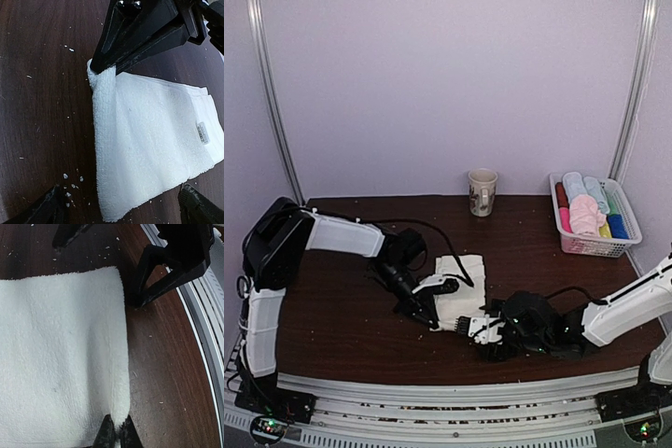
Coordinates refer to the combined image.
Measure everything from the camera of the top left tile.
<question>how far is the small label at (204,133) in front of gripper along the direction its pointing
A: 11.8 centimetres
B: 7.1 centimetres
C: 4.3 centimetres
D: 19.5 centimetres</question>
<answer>A</answer>
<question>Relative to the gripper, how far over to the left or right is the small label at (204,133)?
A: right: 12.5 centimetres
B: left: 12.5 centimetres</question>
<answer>A</answer>
